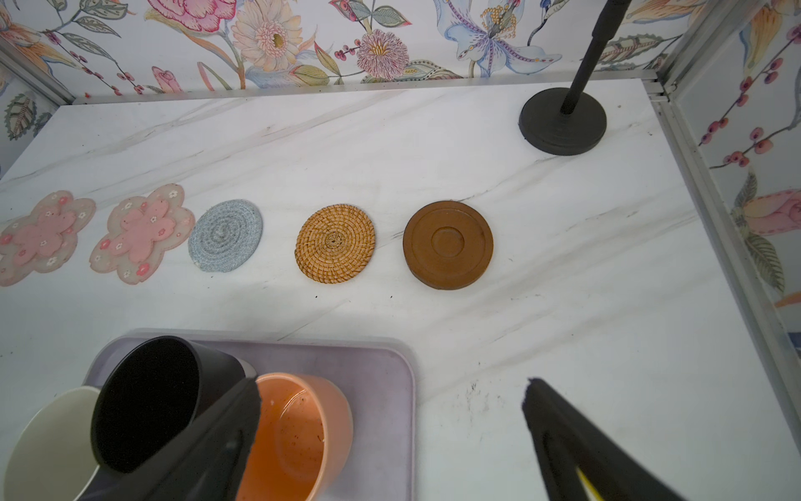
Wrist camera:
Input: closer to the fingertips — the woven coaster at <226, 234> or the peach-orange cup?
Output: peach-orange cup
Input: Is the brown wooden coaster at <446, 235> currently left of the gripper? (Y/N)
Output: N
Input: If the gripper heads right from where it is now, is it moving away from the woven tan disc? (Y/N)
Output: Y
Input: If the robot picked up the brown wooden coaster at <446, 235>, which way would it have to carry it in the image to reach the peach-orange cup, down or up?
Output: down
